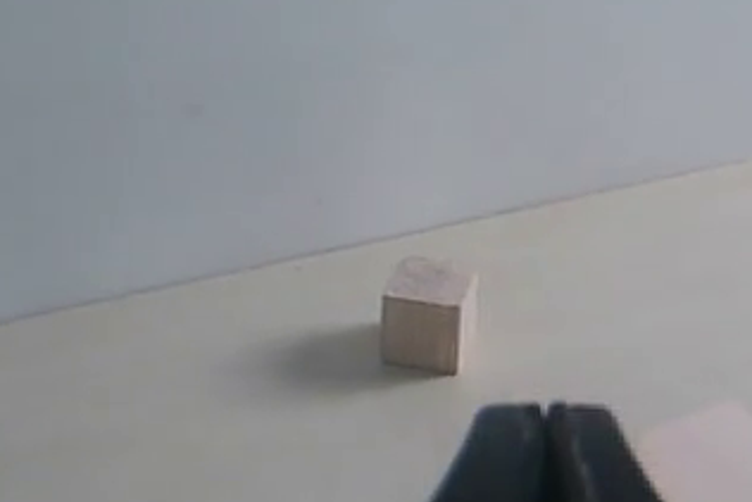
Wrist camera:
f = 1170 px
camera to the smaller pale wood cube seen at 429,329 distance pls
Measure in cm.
70.4
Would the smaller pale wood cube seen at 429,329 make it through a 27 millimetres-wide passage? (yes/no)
no
